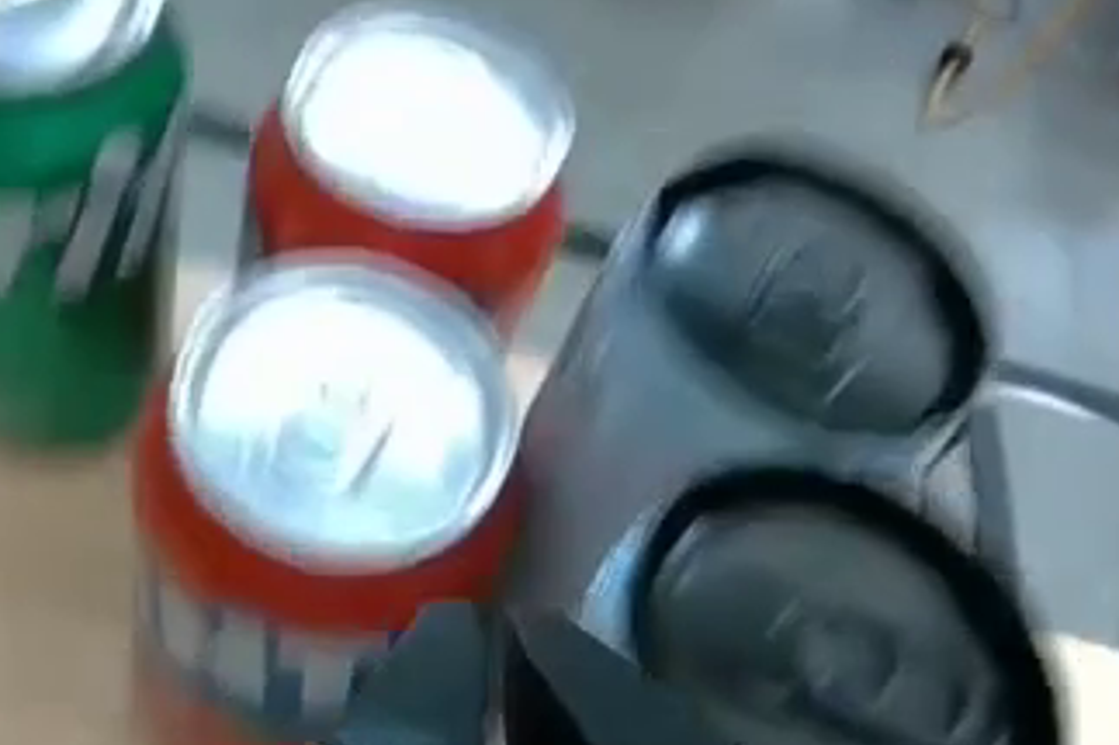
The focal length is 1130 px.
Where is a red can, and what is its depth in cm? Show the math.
Location: (327, 427)
Edge pixels: (140, 524), (514, 524)
Apparent size = 514 - 140 = 374 px
True size: about 5.8 cm
Depth = focal length * true size / apparent size = 1130 * 5.8 / 374 = 17.5 cm
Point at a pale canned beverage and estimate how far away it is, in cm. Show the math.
Location: (774, 341)
Edge pixels: (528, 426), (975, 267)
Apparent size = sqrt((975 - 528)^2 + (426 - 267)^2) = 474 px
True size: about 7.1 cm
Depth = focal length * true size / apparent size = 1130 * 7.1 / 474 = 16.9 cm
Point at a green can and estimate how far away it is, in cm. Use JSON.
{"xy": [12, 46], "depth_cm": 20.3}
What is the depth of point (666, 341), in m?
0.15
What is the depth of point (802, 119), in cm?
206.2
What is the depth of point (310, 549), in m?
0.16
